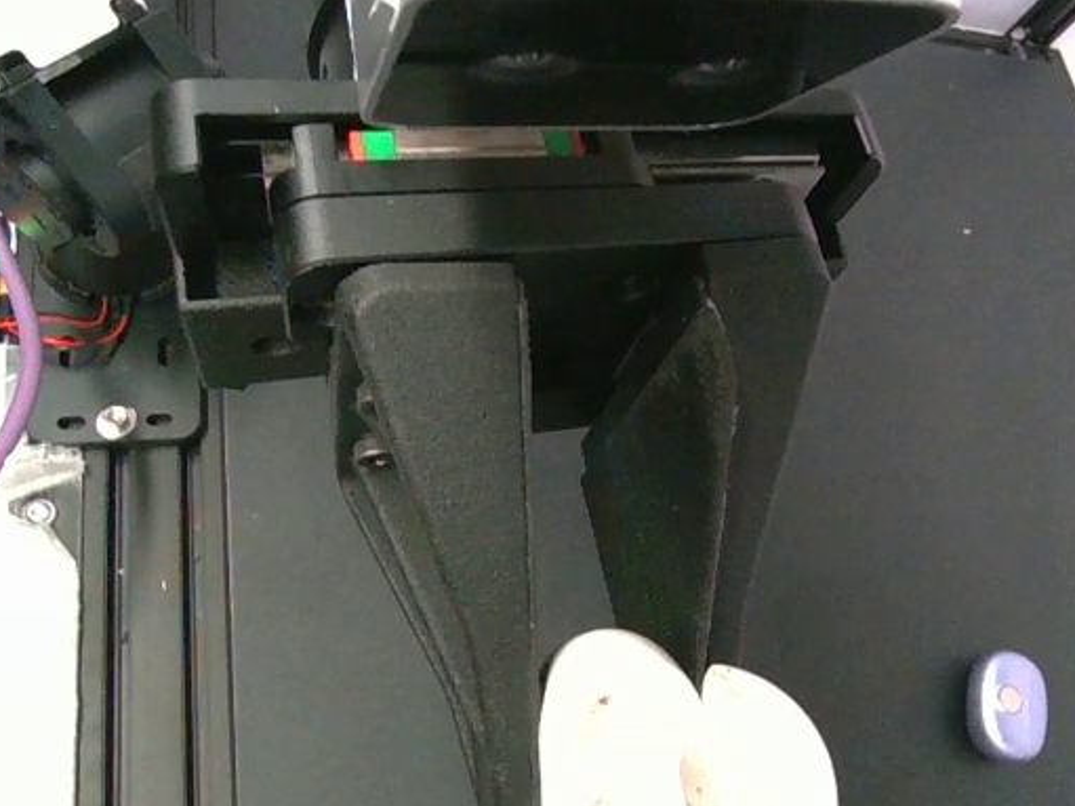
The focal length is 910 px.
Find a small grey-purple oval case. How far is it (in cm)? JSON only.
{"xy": [1006, 684], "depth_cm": 52.2}
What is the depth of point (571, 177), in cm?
11.6
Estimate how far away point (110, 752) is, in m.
0.371
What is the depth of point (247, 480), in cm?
43.0
